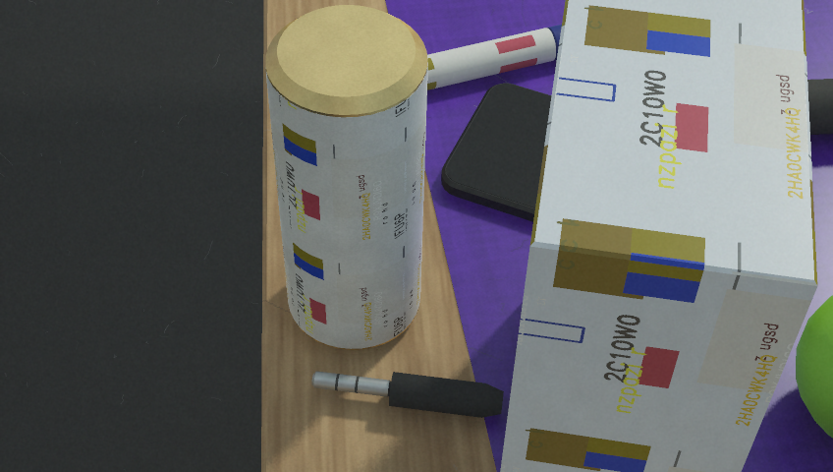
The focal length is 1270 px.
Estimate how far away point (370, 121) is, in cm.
40.2
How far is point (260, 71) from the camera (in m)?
2.005
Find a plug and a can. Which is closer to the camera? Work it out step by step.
Plug: at (420, 392), depth ~ 47.2 cm
Can: at (350, 171), depth ~ 41.8 cm
Compare the depths: 41.8 < 47.2
Closer: can
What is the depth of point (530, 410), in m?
0.304
